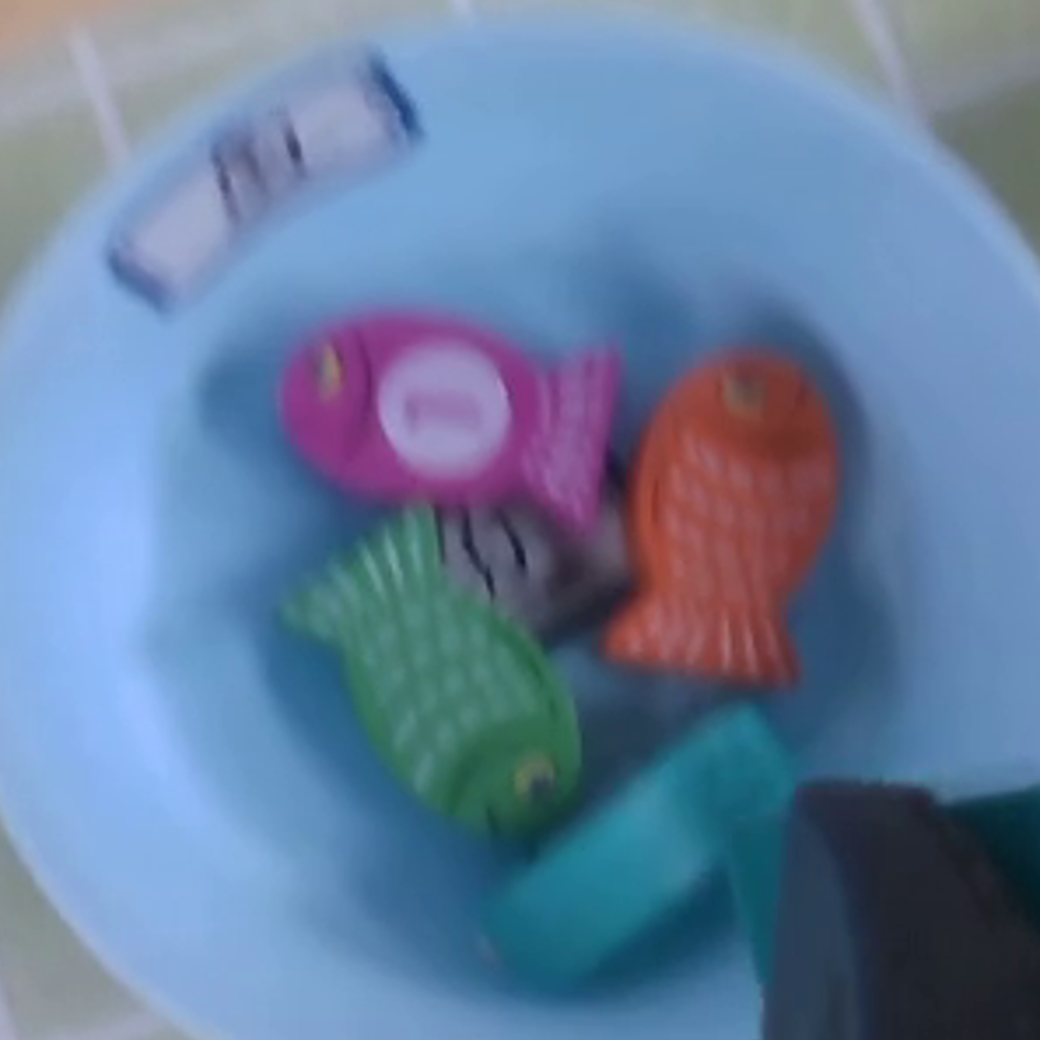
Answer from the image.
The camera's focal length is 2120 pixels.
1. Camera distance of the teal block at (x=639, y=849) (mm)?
231 mm or so.
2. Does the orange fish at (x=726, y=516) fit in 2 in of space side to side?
Yes
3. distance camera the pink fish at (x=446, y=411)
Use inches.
About 9.7 in.
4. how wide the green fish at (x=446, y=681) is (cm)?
Probably around 2.2 cm.
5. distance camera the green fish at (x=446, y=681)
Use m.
0.241 m.
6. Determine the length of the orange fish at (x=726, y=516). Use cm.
I'd say 3.9 cm.
